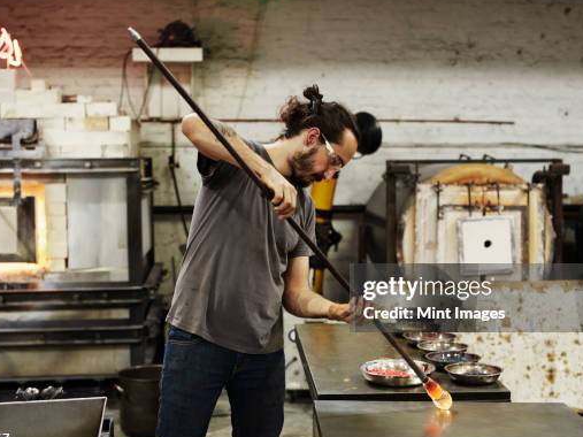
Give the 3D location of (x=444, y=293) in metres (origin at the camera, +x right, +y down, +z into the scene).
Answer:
(1.03, 0.51, 5.04)

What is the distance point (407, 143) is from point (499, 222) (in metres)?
1.60

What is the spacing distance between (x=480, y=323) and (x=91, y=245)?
2.72 metres

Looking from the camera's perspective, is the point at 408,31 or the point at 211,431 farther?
the point at 408,31

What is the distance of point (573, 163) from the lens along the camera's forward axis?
6526 millimetres

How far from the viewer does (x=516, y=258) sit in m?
5.11

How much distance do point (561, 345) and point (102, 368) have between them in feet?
10.3

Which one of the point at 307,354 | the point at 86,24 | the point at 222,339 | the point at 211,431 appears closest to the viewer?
the point at 222,339

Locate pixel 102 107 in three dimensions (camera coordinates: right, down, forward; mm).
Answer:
(-1319, -776, 5227)

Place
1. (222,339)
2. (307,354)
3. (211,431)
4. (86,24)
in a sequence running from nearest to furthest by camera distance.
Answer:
(222,339) → (307,354) → (211,431) → (86,24)

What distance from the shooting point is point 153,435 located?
15.3 ft

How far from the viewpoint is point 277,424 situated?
266 centimetres

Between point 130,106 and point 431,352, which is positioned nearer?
point 431,352

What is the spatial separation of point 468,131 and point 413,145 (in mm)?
502

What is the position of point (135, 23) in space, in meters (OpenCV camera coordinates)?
(-1.30, -1.62, 6.23)

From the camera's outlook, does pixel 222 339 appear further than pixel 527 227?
No

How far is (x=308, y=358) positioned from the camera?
315 cm

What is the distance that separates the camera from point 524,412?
2324 millimetres

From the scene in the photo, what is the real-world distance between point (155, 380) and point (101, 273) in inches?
37.3

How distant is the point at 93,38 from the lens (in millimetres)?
6206

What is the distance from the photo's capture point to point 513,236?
508 centimetres

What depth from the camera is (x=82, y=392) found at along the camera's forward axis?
4.97 meters

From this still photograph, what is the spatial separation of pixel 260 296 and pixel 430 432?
74cm
